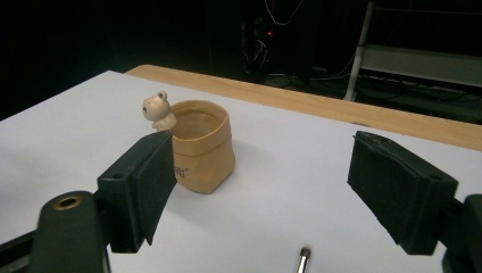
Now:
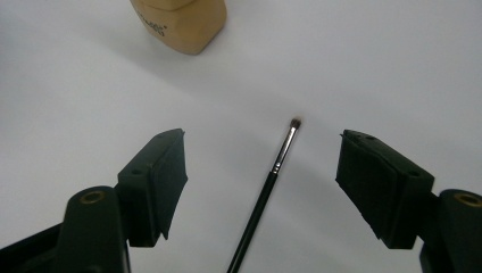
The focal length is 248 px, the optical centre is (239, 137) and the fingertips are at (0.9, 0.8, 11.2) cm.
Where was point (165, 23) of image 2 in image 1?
[187, 166]
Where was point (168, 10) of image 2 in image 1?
[191, 156]
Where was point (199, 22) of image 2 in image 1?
[214, 165]
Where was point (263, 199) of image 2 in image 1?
out of view
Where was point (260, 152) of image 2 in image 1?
out of view
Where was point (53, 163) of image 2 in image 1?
out of view
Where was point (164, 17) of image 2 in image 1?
[187, 162]
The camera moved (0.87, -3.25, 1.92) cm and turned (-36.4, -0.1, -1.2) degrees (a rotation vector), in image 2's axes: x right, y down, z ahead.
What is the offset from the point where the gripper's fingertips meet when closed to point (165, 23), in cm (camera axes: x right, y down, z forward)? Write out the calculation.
Same point in image 1: (187, 166)
Lens distortion: small
With the camera's turn undone = (187, 166) rotated by (36.4, 0.1, 1.2) degrees = (181, -6)
Disparity in y = -6 - 23 = -29 px
Pixels from centre = -6 - 137 = -143 px
Depth = (focal length × move down - pixels from centre × move ahead) / disparity = (248 × (-3.25) - (-143) × 1.92) / (-29) = (-806 - (-274.56)) / (-29) = -531.44 / (-29) = 18.3 cm
Right of the camera ≈ -5.6 cm
Down from the camera ≈ -8.5 cm
Offset = (right, down, depth) - fingertips = (-5.6, -8.5, 18.3) - (0.9, 0.8, 11.2) = (-6.5, -9.3, 7.1) cm
Would the fingertips close on that exact spot? no
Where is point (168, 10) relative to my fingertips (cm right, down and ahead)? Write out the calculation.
Same point in image 1: (191, 156)
Lens distortion: small
With the camera's turn undone = (191, 156) rotated by (36.4, 0.1, 1.2) degrees = (184, -19)
Disparity in y = -19 - 10 = -29 px
Pixels from centre = -19 - 137 = -156 px
Depth = (focal length × move down - pixels from centre × move ahead) / disparity = (248 × (-3.25) - (-156) × 1.92) / (-29) = (-806 - (-299.52)) / (-29) = -506.48 / (-29) = 17.5 cm
Right of the camera = (x - centre x) × depth / focal length = (168 - 239) × 17.5 / 248 = -5.0 cm
Down from the camera = (y - centre y) × depth / focal length = (10 - 137) × 17.5 / 248 = -9.0 cm
Offset = (right, down, depth) - fingertips = (-5.0, -9.0, 17.5) - (0.9, 0.8, 11.2) = (-5.9, -9.8, 6.3) cm
Would the fingertips close on that exact spot? no
